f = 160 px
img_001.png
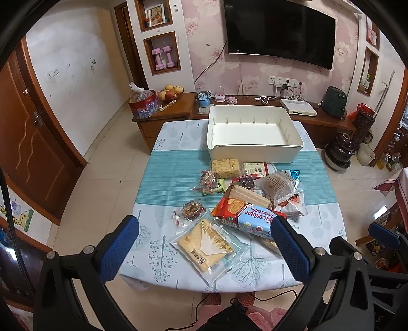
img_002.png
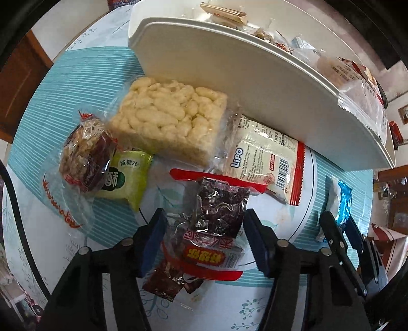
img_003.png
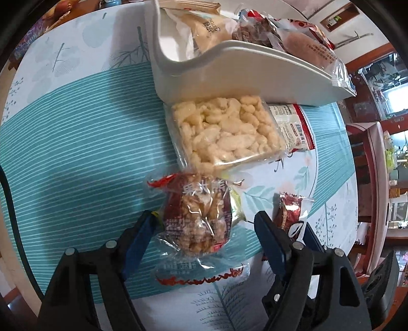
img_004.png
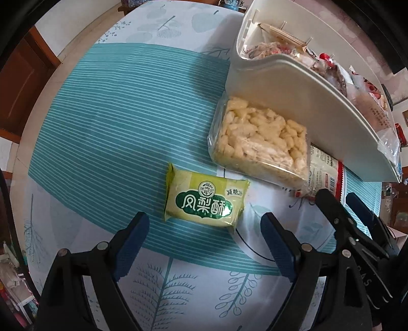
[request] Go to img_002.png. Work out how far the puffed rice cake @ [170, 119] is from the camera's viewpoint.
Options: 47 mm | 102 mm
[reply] 102 mm
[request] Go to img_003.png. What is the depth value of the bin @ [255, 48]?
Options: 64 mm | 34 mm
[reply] 64 mm
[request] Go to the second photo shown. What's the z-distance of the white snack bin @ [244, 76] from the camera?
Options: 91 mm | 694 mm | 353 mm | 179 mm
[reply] 91 mm
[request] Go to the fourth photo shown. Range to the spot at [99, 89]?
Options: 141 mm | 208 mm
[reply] 141 mm
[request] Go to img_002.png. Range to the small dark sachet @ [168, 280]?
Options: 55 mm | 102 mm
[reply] 102 mm
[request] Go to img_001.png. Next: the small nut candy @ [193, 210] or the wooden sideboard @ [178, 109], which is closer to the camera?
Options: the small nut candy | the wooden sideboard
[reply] the small nut candy
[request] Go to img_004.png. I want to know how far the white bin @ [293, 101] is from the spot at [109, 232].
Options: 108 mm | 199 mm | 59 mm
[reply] 199 mm
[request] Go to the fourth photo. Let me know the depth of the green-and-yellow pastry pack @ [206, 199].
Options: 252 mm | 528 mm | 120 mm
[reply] 120 mm
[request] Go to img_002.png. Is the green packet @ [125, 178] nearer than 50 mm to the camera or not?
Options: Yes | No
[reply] No
